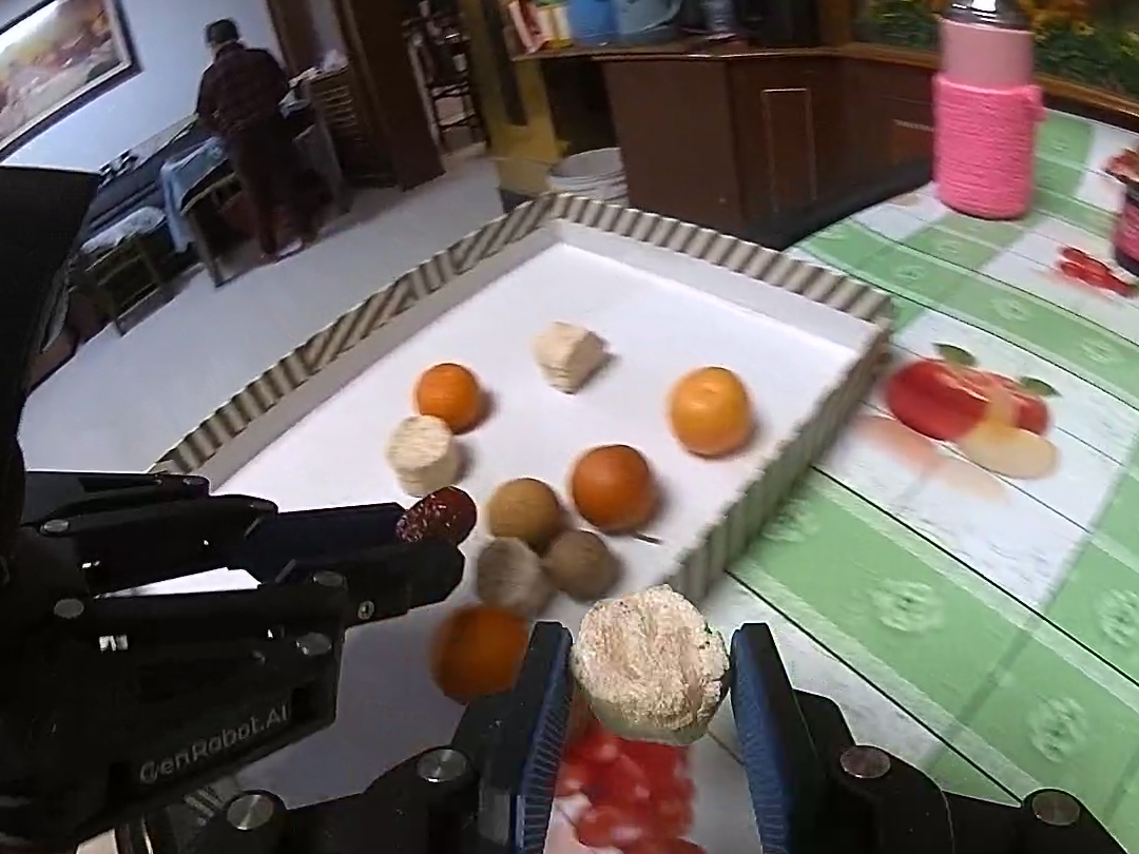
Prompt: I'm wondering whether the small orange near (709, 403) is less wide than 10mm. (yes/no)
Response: no

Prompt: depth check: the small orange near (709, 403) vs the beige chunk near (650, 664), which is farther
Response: That would be the small orange.

